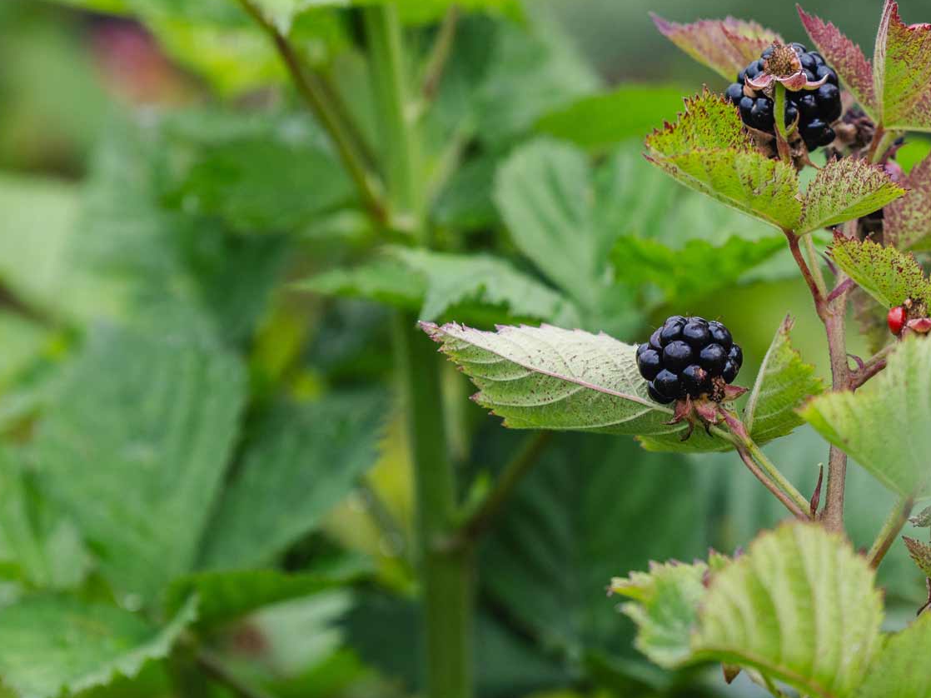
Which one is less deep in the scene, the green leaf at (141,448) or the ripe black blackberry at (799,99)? The ripe black blackberry.
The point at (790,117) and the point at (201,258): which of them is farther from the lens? The point at (201,258).
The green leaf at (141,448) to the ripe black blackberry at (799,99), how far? 23.4 centimeters.
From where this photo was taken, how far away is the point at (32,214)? 66.0 centimeters.
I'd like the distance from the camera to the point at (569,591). 49.1 centimeters.
